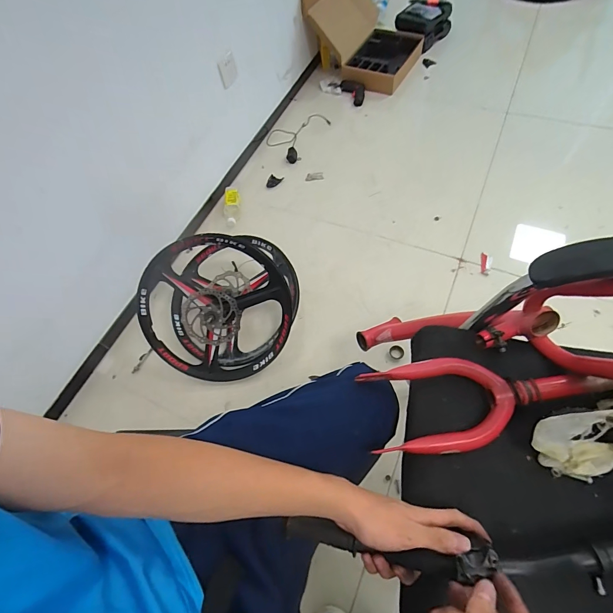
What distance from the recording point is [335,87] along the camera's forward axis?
1655 mm

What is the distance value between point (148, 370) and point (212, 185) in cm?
76.8

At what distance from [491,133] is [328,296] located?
0.990 metres

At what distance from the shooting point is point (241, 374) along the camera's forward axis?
39.28 inches

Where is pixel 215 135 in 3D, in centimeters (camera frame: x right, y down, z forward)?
(-33.6, -62.8, 128.5)

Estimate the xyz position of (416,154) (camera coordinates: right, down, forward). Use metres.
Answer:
(0.448, -0.619, 1.418)

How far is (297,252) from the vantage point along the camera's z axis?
121.6 cm

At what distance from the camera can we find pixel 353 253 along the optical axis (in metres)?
1.189

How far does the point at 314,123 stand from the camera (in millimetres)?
1564

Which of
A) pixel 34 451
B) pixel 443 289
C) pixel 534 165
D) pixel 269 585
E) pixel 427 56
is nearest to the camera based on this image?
pixel 34 451

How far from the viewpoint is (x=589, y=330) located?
994mm

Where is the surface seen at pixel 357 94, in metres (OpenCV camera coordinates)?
(0.236, -0.976, 1.604)

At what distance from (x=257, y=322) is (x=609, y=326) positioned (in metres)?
1.052

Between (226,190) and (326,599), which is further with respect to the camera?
(226,190)

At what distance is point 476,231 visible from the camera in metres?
1.190

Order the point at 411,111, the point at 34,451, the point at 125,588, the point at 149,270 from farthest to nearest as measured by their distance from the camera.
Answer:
the point at 411,111, the point at 149,270, the point at 125,588, the point at 34,451

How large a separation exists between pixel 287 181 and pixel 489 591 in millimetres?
1350

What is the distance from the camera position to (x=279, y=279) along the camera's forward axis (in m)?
0.918

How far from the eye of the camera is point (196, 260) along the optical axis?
3.720ft

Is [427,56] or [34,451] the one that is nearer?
[34,451]

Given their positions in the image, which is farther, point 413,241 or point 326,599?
point 413,241

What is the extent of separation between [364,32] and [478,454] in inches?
84.43

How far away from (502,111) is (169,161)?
4.520 ft
